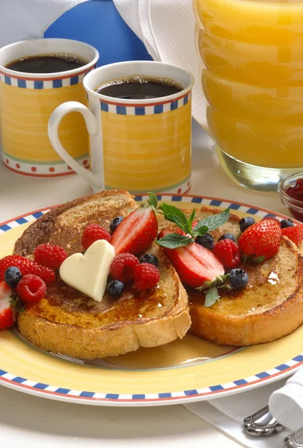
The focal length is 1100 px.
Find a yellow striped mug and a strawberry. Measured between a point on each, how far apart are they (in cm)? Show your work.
Yellow striped mug: pixel (134, 131), depth ≈ 83.6 cm
Strawberry: pixel (194, 263), depth ≈ 71.3 cm
Difference in the image plane ≈ 10.4 cm
Depth difference = 83.6 − 71.3 = 12.3 cm
Straight-line distance = √(difference in the image plane² + depth difference²) = √(10.4² + 12.3²) = 16.1 cm
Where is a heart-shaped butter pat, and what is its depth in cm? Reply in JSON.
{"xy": [89, 269], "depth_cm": 70.4}
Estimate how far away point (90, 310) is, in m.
0.696
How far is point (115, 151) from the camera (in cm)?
84.8
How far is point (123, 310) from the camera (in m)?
0.695
